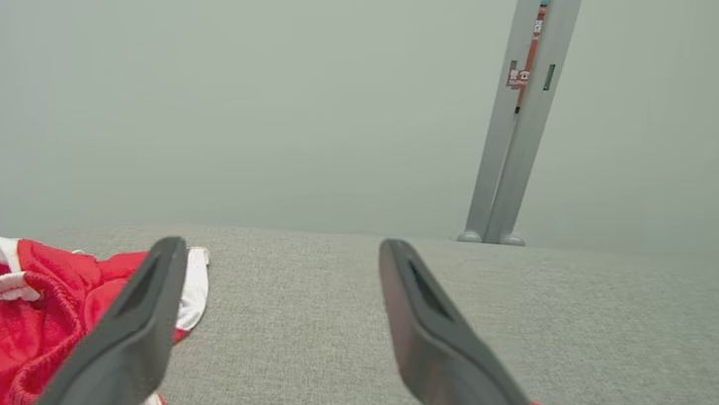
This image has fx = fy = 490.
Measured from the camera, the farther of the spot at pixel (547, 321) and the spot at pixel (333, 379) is the spot at pixel (547, 321).
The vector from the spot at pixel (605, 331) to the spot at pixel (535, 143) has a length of 17.6 inches.
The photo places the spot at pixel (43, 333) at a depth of 10.4 inches.
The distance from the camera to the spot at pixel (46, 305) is 10.8 inches.
